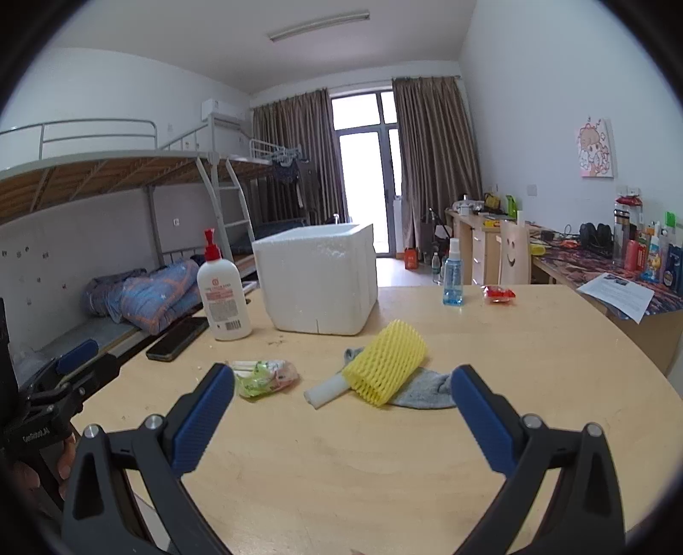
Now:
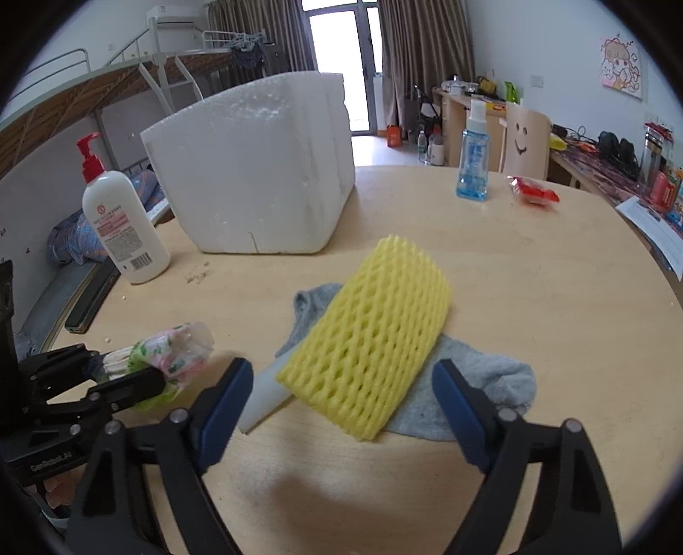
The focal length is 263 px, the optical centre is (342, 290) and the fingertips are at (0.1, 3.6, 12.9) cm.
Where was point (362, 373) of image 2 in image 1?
[378, 375]
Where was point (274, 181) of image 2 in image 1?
[337, 291]
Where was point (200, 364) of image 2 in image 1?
[290, 380]
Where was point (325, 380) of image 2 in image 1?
[362, 376]
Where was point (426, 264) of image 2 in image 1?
[415, 335]
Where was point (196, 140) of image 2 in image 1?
[293, 260]
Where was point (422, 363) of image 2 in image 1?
[407, 378]
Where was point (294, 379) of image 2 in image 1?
[349, 374]
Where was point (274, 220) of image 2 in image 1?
[333, 313]
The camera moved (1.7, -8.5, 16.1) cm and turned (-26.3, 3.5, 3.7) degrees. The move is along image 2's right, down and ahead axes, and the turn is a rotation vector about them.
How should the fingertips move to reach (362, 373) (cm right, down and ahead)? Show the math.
In image 1: (378, 375)
Lens distortion: small
With the camera's turn undone = (378, 375) rotated by (26.3, -3.5, -3.7) degrees = (362, 249)
Disparity in y = 249 - 373 = -124 px
Pixels from centre = 249 - 290 = -41 px
Depth = (focal length * move down - pixels from centre * move ahead) / disparity = (263 * (-8.5) - (-41) * 16.1) / (-124) = (-2235.5 - (-660.1)) / (-124) = -1575.4 / (-124) = 12.7 cm
Right of the camera = (x - centre x) * depth / focal length = (362 - 342) * 12.7 / 263 = 1.0 cm
Down from the camera = (y - centre y) * depth / focal length = (373 - 290) * 12.7 / 263 = 4.0 cm
Offset = (right, down, depth) - fingertips = (1.0, 4.0, 12.7) - (0.1, 3.6, 12.9) = (0.9, 0.4, -0.2) cm
Would the fingertips close on that exact spot? yes
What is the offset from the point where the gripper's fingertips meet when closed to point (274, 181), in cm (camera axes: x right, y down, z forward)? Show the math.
In image 1: (337, 291)
Lens distortion: too large to triangulate
Estimated depth: about 18.9 cm
Right of the camera: about -5.3 cm
Down from the camera: about -8.6 cm
Offset = (right, down, depth) - fingertips = (-5.3, -8.6, 18.9) - (0.1, 3.6, 12.9) = (-5.4, -12.2, 6.0) cm
Would the fingertips close on that exact spot? no
